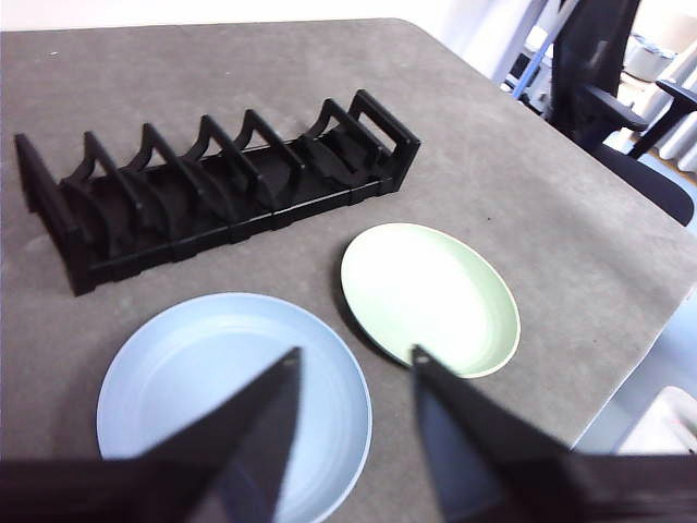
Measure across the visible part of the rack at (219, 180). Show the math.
Real size ≈ 40.6 cm
Opposite edges: (39, 215), (410, 167)
Apparent size = √((410 − 39)² + (215 − 167)²) = 374 px
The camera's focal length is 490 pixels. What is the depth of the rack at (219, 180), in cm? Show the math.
Depth = focal length × real size ÷ apparent size = 490 × 40.6 ÷ 374 = 53.2 cm
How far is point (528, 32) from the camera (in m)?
1.570
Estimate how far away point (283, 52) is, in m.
0.814
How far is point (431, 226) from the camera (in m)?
0.631
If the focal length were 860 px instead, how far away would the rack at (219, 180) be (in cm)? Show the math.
Depth = focal length × real size ÷ apparent size = 860 × 40.6 ÷ 374 = 93.4 cm
